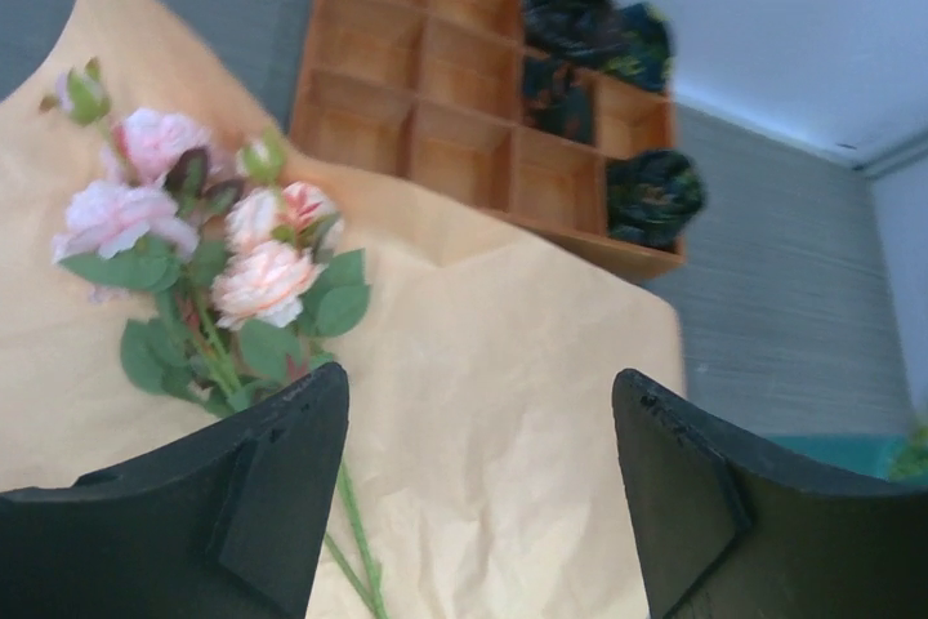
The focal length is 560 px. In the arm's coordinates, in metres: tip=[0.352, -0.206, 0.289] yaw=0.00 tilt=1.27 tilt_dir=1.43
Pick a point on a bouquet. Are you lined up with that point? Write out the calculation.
Bouquet: at (188, 232)
Where the gripper would land, going straight down: (314, 467)
Offset right in the image: about -0.097 m
Offset up in the image: about 0.128 m
Image right, in the arm's axes = (cos(yaw), sin(yaw)) = (cos(0.00), sin(0.00)) = (1.000, 0.000)
Image up, in the arm's axes = (-sin(yaw), cos(yaw)) = (0.000, 1.000)
Move = offset right * image right + offset up * image up = -0.097 * (1.000, 0.000) + 0.128 * (0.000, 1.000) = (-0.097, 0.128) m
New position = tip + move = (0.352, -0.206) + (-0.097, 0.128) = (0.255, -0.078) m
Distance to move = sqrt((-0.097)^2 + 0.128^2) = 0.161 m
Lined up (within 0.02 m)? 0.161 >= 0.02, so no
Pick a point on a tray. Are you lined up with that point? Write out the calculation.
Tray: at (409, 112)
Where the gripper would land, going straight down: (314, 467)
Offset right in the image: about 0.035 m
Offset up in the image: about 0.271 m
Image right, in the arm's axes = (cos(yaw), sin(yaw)) = (cos(0.00), sin(0.00)) = (1.000, 0.000)
Image up, in the arm's axes = (-sin(yaw), cos(yaw)) = (0.000, 1.000)
Move = offset right * image right + offset up * image up = 0.035 * (1.000, 0.000) + 0.271 * (0.000, 1.000) = (0.035, 0.271) m
New position = tip + move = (0.352, -0.206) + (0.035, 0.271) = (0.387, 0.065) m
Distance to move = sqrt(0.035^2 + 0.271^2) = 0.273 m
Lined up (within 0.02 m)? 0.273 >= 0.02, so no
